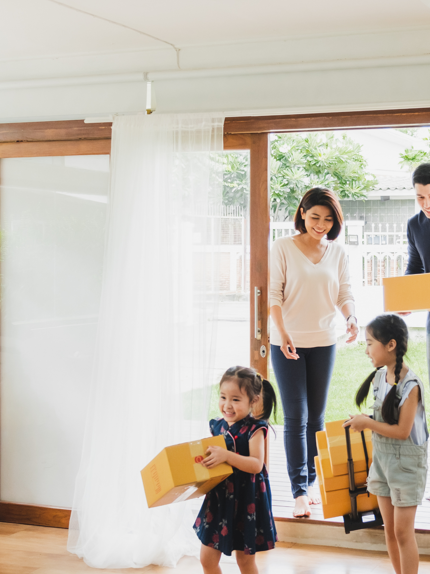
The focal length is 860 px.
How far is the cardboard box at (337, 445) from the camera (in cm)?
347.3
